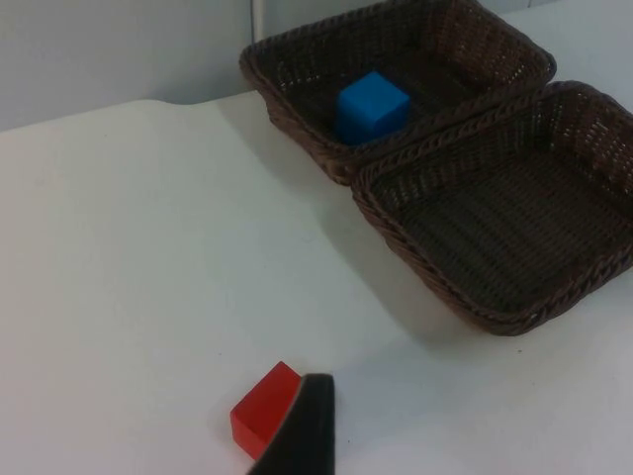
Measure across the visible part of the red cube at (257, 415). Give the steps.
Actual size ≈ 6.4 cm
Edge pixels: (238, 444), (290, 367)
Size in pixels = √((290 − 238)² + (444 − 367)²) = 93 px
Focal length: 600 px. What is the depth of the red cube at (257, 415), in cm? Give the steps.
Distance = focal length × actual size ÷ size in pixels = 600 × 6.4 ÷ 93 = 41.3 cm
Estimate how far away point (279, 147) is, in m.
0.631
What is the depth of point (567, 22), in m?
0.817
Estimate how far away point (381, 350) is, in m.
0.484
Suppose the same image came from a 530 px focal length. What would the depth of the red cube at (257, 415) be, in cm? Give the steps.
Distance = focal length × actual size ÷ size in pixels = 530 × 6.4 ÷ 93 = 36.5 cm
